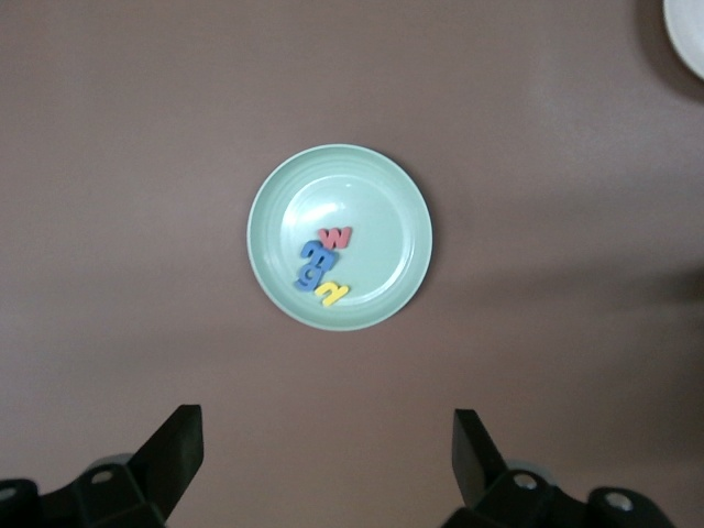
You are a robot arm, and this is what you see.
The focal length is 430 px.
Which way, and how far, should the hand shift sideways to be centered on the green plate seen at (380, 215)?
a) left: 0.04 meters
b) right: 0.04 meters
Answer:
b
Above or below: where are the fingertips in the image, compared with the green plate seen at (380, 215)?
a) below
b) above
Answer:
a
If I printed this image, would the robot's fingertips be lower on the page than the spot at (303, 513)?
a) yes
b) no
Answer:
b
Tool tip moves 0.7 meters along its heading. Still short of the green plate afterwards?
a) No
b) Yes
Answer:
a
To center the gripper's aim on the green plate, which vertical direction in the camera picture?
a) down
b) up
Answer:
b
